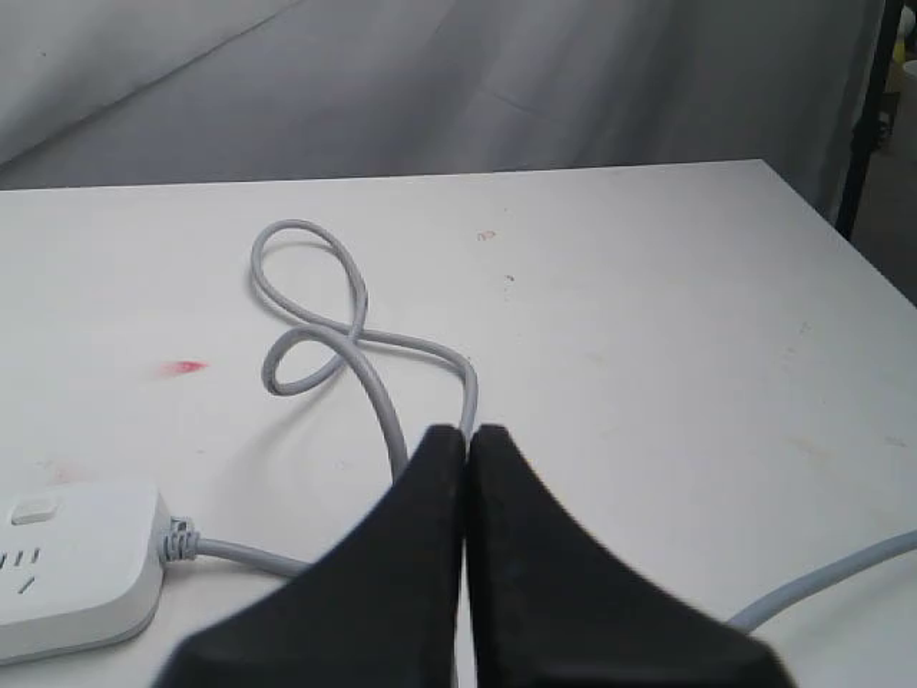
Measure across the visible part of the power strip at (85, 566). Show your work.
Real span ~ 7.0 cm
Edges: (85, 483), (85, 648)
Span in pixels = 648 - 483 = 165 px
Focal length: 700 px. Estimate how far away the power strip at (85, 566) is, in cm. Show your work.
Distance from the camera = focal length * real span / span in pixels = 700 * 7.0 / 165 = 29.7 cm
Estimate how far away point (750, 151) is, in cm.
100.9
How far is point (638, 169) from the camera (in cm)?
68.1
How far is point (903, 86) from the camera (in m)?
0.833
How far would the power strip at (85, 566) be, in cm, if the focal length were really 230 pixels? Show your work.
Distance from the camera = focal length * real span / span in pixels = 230 * 7.0 / 165 = 9.8 cm
